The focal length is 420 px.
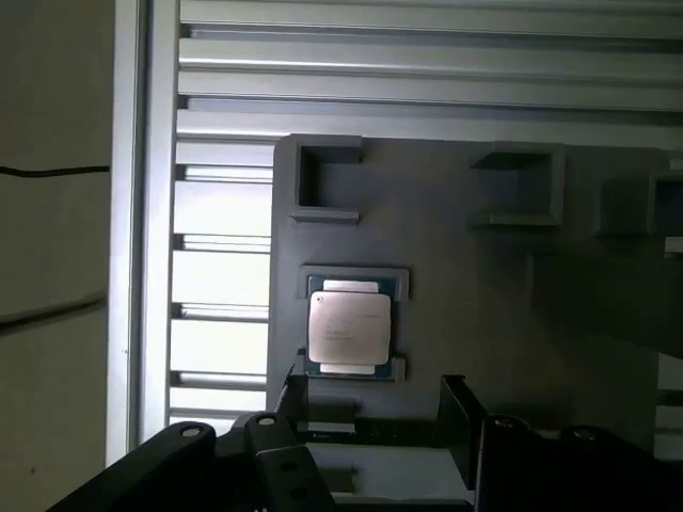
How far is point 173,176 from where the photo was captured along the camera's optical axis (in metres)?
0.239

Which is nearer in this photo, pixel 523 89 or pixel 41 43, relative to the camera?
pixel 523 89

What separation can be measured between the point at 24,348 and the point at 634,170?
1.346 m

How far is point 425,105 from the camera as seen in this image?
0.235 metres

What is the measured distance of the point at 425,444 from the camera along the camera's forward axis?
0.695 ft

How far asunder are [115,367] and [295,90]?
0.189 meters

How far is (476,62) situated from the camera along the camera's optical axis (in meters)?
0.233

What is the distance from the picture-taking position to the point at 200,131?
0.238m

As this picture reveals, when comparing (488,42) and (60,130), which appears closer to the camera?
(488,42)

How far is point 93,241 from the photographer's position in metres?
1.073

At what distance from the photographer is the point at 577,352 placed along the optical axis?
233 mm

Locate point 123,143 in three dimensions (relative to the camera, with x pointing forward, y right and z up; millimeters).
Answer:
(237, -124, 67)

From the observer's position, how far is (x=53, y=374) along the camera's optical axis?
1.098 meters

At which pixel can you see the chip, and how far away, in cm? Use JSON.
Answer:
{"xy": [349, 330], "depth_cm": 21.8}

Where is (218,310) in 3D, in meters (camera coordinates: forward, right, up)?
(0.242, -0.071, -0.029)

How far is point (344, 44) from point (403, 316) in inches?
6.09

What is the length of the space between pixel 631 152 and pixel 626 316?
0.128m
